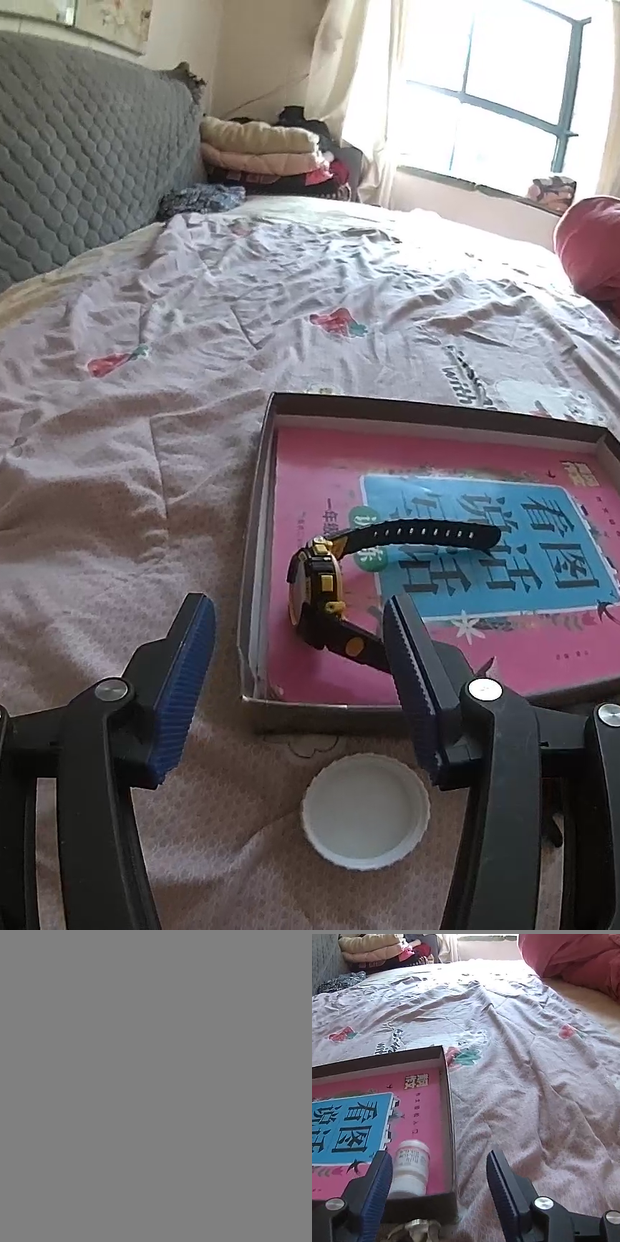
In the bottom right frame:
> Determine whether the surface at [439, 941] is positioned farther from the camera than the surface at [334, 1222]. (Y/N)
Y
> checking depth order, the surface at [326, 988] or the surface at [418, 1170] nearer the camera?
The surface at [418, 1170], by the look of it.
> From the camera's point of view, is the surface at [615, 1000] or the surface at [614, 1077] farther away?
It would be the surface at [615, 1000].
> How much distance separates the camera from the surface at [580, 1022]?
It's roughly 47.0 cm from the lens.
